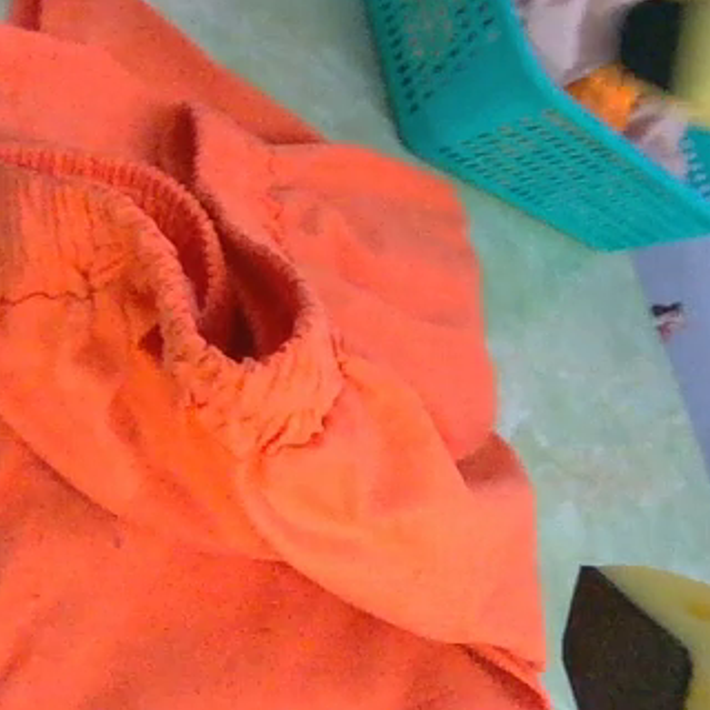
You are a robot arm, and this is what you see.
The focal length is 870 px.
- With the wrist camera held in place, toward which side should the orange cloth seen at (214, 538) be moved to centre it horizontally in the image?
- Right.
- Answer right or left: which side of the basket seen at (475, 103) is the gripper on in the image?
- Left.
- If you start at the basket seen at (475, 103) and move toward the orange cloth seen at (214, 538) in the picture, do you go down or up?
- Down.
